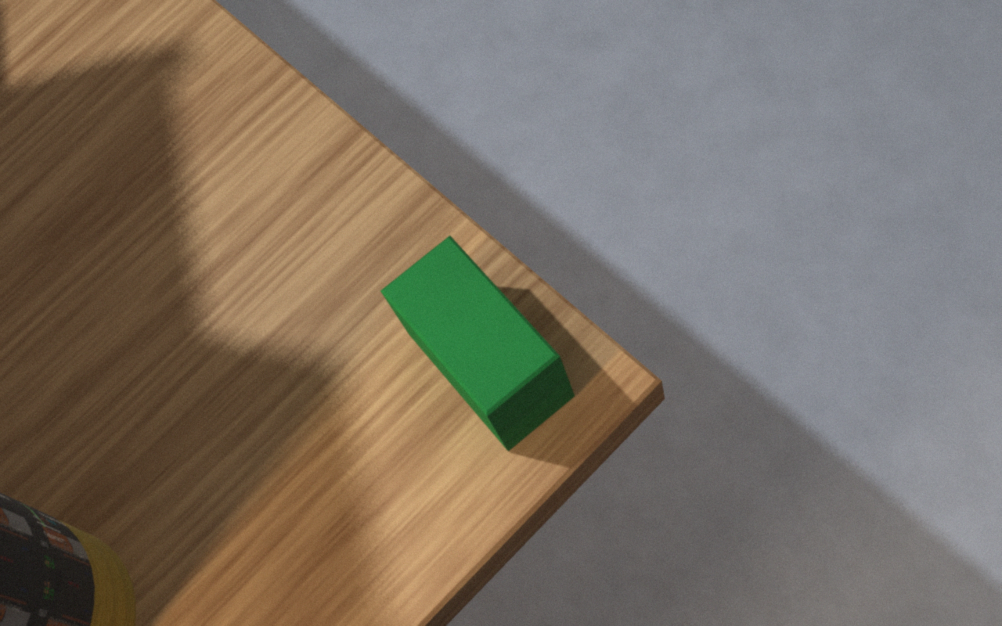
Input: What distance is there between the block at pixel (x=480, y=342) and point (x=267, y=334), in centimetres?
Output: Close to 13.2 cm.
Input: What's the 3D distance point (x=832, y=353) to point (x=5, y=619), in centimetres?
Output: The distance is about 112.0 cm.
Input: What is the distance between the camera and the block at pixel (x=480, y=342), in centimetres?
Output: Around 52.3 cm.
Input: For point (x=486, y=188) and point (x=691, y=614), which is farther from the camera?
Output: point (x=486, y=188)
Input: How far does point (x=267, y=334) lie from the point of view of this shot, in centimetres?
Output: Around 60.4 cm.
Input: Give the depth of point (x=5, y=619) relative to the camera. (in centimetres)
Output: The depth is 46.3 cm.
